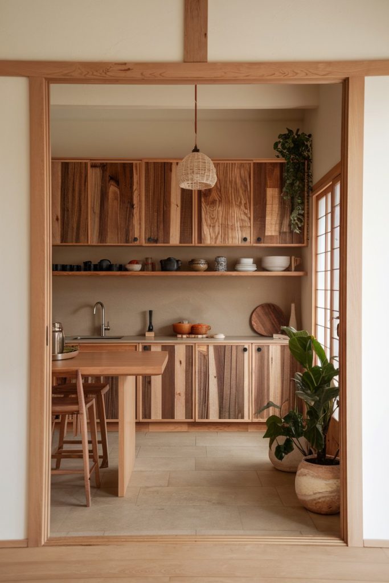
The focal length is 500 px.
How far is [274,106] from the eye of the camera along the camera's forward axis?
4645 mm

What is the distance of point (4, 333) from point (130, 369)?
86 cm

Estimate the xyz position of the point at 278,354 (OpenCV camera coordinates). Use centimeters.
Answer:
(81, 61, 481)

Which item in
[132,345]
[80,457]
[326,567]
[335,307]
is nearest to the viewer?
[326,567]

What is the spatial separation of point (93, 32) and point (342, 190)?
5.16 feet

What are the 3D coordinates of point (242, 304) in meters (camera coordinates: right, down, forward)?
(0.51, 0.14, 5.35)

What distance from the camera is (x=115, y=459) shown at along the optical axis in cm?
407

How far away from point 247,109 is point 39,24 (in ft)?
9.12

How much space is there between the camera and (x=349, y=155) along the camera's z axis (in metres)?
2.66

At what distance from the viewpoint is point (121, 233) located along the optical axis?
4957 millimetres

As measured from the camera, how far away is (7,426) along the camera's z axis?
8.59ft

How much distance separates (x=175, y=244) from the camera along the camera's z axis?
496cm

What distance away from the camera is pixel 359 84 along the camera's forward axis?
2643 mm

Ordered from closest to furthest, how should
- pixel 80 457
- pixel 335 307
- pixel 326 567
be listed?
pixel 326 567 → pixel 80 457 → pixel 335 307

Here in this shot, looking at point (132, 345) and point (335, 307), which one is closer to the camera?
point (335, 307)

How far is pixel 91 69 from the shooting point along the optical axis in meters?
2.62

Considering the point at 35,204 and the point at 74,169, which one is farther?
the point at 74,169

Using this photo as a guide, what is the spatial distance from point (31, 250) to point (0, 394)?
78 centimetres

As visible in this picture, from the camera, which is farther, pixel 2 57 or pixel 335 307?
pixel 335 307

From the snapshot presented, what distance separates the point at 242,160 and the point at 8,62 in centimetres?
274

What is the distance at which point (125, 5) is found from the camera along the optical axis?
2.62 metres

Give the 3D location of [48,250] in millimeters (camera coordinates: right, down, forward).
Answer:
(-784, -218, 2666)

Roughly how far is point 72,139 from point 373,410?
13.6ft
